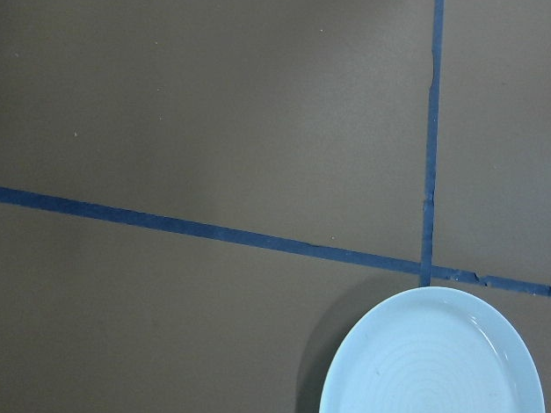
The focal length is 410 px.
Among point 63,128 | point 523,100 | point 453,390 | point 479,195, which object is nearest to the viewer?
point 63,128

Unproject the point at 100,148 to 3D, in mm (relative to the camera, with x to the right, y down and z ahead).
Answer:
(-120, -40, 281)

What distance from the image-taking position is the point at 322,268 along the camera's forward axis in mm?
306

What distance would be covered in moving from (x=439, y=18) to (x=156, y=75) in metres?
0.260

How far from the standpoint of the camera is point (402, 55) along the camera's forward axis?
1.167 feet

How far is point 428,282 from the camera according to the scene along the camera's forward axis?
0.328 meters

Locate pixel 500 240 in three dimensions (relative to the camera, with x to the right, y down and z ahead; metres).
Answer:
(0.193, 0.029, 0.349)

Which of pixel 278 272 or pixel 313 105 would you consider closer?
pixel 278 272

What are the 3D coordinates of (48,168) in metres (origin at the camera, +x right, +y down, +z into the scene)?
(-0.150, -0.025, 0.271)

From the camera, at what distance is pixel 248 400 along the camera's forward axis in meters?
0.278

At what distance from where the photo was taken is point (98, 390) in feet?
0.844

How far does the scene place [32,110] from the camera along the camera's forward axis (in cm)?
27.4

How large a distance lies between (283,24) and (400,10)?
11.2cm

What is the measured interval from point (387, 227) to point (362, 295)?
5.8 centimetres

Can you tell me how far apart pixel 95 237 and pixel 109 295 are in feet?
0.129

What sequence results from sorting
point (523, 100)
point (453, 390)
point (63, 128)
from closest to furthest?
1. point (63, 128)
2. point (453, 390)
3. point (523, 100)

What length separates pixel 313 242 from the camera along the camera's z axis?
30.7cm

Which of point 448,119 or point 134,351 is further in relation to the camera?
point 448,119

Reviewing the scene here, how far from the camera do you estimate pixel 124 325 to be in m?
0.267

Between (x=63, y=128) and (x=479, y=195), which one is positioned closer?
(x=63, y=128)

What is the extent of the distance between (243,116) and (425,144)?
15.7 cm

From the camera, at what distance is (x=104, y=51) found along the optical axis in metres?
0.292

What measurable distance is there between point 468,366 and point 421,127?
0.198m
